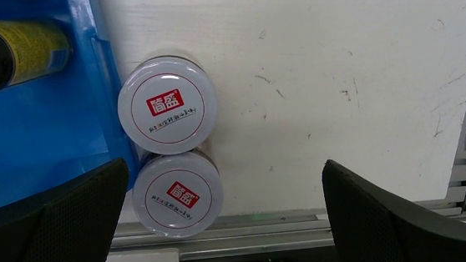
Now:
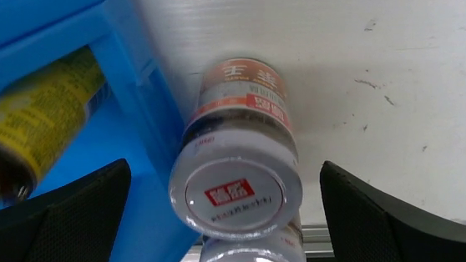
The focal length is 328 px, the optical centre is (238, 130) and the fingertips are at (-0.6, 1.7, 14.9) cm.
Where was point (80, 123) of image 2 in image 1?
[46, 62]
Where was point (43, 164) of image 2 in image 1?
[21, 65]
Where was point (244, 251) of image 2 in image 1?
[173, 166]
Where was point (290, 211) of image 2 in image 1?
[209, 123]
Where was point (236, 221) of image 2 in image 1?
[168, 134]
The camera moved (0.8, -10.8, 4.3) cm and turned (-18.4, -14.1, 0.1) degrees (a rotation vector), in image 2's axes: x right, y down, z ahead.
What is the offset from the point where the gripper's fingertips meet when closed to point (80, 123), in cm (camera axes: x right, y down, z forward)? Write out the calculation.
Same point in image 1: (46, 62)
Lens distortion: small
With the camera's turn undone = (46, 62) rotated by (18.4, 14.1, -0.1) degrees = (127, -45)
Disparity in y = -45 - 123 = -168 px
Pixels from centre = -45 - 130 = -175 px
Depth = (focal length * move down - pixels from centre * move ahead) / disparity = (328 * (-10.8) - (-175) * 4.3) / (-168) = (-3542.4 - (-752.5)) / (-168) = -2789.9 / (-168) = 16.6 cm
Right of the camera = (x - centre x) * depth / focal length = (80 - 238) * 16.6 / 328 = -8.0 cm
Down from the camera = (y - centre y) * depth / focal length = (123 - 130) * 16.6 / 328 = -0.4 cm
Offset = (right, down, depth) - fingertips = (-8.0, -0.4, 16.6) - (-0.6, 1.7, 14.9) = (-7.4, -2.1, 1.7) cm
Would the fingertips close on that exact spot? no
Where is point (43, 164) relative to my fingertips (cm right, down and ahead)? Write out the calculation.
Same point in image 1: (21, 65)
Lens distortion: small
With the camera's turn undone = (21, 65) rotated by (18.4, 14.1, -0.1) degrees = (105, -40)
Disparity in y = -40 - 164 = -204 px
Pixels from centre = -40 - 130 = -170 px
Depth = (focal length * move down - pixels from centre * move ahead) / disparity = (328 * (-10.8) - (-170) * 4.3) / (-204) = (-3542.4 - (-731)) / (-204) = -2811.4 / (-204) = 13.8 cm
Right of the camera = (x - centre x) * depth / focal length = (43 - 238) * 13.8 / 328 = -8.2 cm
Down from the camera = (y - centre y) * depth / focal length = (164 - 130) * 13.8 / 328 = 1.4 cm
Offset = (right, down, depth) - fingertips = (-8.2, 1.4, 13.8) - (-0.6, 1.7, 14.9) = (-7.6, -0.3, -1.1) cm
Would the fingertips close on that exact spot? no
